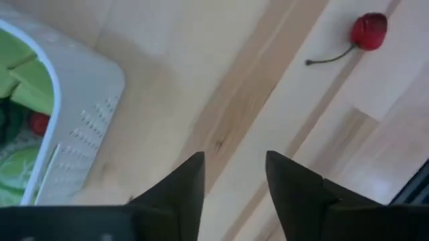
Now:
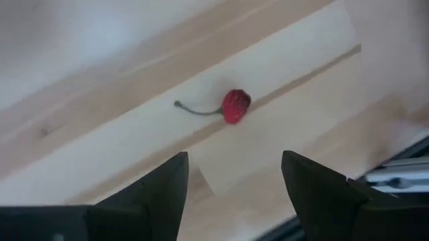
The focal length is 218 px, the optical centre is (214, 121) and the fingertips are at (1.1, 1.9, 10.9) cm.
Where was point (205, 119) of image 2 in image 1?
[340, 61]
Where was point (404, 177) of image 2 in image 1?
out of view
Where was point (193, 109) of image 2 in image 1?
[326, 58]
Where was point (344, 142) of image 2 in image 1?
out of view
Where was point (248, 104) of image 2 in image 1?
[385, 20]
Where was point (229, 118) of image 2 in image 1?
[372, 44]
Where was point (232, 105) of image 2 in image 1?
[371, 31]
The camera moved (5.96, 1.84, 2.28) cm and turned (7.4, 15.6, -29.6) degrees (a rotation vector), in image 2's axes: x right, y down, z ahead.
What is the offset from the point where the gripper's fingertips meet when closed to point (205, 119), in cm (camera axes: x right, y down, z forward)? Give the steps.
Same point in image 1: (340, 61)
Lens distortion: small
Without the rotation = (340, 61) rotated by (-7.4, -15.6, 29.6) degrees = (276, 141)
Disparity in x = 276 − 205 = 71 px
Pixels from centre = 276 − 214 = 62 px
Depth = (focal length × move right − pixels from centre × move ahead) ÷ disparity = (218 × 5.96 − 62 × 2.28) ÷ 71 = (1299.28 − 141.36) ÷ 71 = 1157.92 ÷ 71 = 16.3 cm
Right of the camera = (x − centre x) × depth ÷ focal length = (205 − 214) × 16.3 ÷ 218 = -0.7 cm
Down from the camera = (y − centre y) × depth ÷ focal length = (119 − 121) × 16.3 ÷ 218 = -0.1 cm
From the fingertips = (right, down, depth) − fingertips = (-0.7, -0.1, 16.3) − (1.1, 1.9, 10.9) = (-1.8, -2.0, 5.4) cm
Between the fingers? no
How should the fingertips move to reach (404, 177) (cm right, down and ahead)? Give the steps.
Same point in image 1: out of view, so can't triangulate
Depth by eye ≈ 17.5 cm
Right of the camera ≈ 15.4 cm
Down from the camera ≈ 4.6 cm
From the fingertips = (right, down, depth) − fingertips = (15.4, 4.6, 17.5) − (1.1, 1.9, 10.9) = (14.3, 2.7, 6.6) cm
Between the fingers? no
